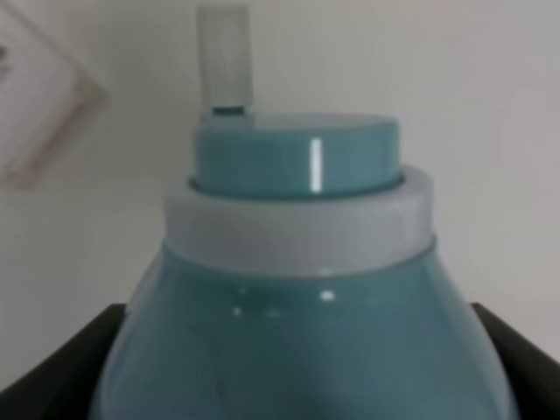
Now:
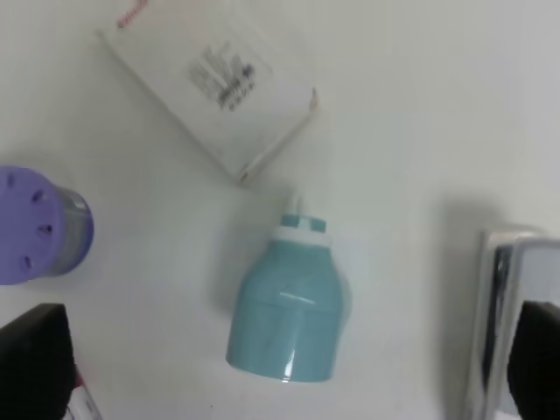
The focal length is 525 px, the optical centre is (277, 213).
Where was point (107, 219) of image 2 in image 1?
out of view
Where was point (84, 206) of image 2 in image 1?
out of view
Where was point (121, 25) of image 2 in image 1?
out of view
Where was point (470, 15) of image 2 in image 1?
out of view
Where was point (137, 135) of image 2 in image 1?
out of view
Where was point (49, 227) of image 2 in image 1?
out of view
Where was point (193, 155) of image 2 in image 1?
out of view
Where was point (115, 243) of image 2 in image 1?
out of view
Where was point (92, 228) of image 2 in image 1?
out of view
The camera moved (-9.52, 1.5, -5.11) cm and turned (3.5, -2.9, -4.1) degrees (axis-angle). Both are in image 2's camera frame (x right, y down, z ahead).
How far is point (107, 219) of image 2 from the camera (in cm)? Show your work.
In image 1: out of view, so can't triangulate
Depth by eye ≈ 38.5 cm
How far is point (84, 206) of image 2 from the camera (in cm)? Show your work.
In image 1: out of view, so can't triangulate
Depth by eye ≈ 37.8 cm
